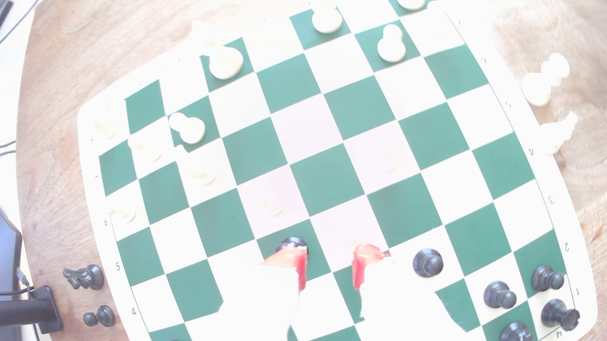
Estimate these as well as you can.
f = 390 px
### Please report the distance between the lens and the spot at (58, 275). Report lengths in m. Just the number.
0.264

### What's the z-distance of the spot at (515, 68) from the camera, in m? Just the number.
0.241

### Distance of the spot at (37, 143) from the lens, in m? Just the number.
0.294

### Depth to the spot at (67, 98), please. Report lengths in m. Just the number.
0.295

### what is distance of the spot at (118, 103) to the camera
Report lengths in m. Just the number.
0.281

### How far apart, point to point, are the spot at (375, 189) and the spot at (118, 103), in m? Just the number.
0.219

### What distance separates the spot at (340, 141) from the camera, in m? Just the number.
0.247

